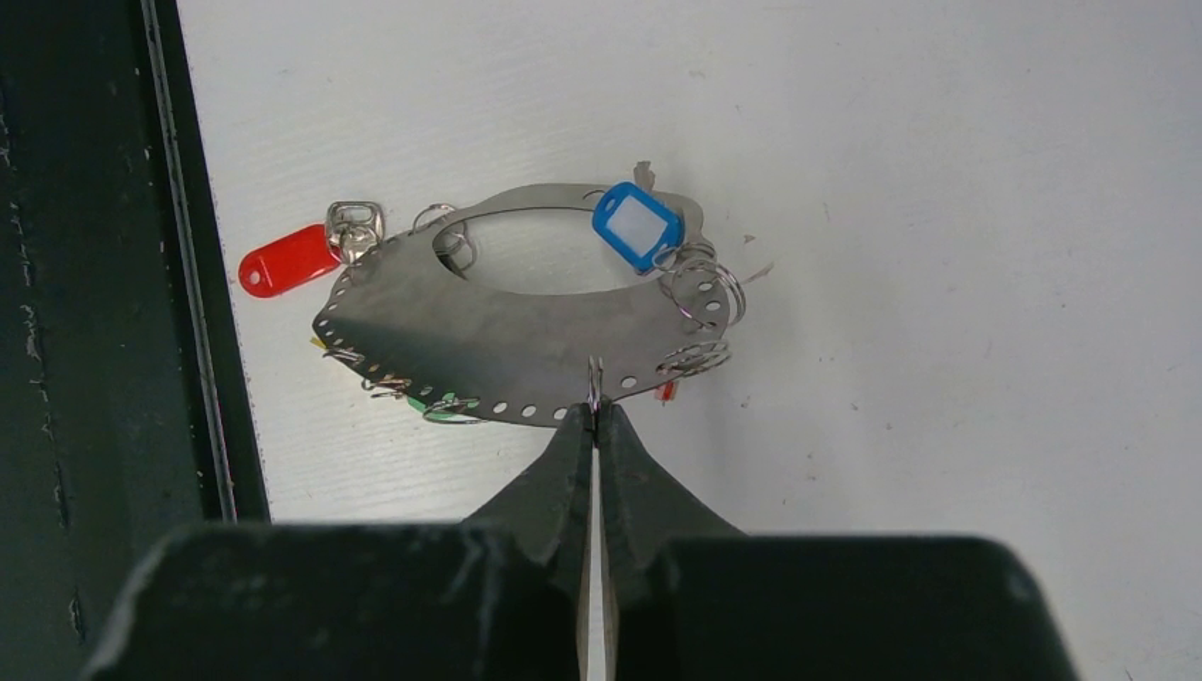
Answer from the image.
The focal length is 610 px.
1. If the red-tagged key at column 294, row 258's image x-coordinate (increasing rightward) were mistakenly reported using the blue tag at column 637, row 223's, would the value be too small or too large?
Too large
2. Suppose a bug flipped the camera feed horizontally. Would the red-tagged key at column 294, row 258 then show up to the right or left of the blue tag at column 637, row 223?
Right
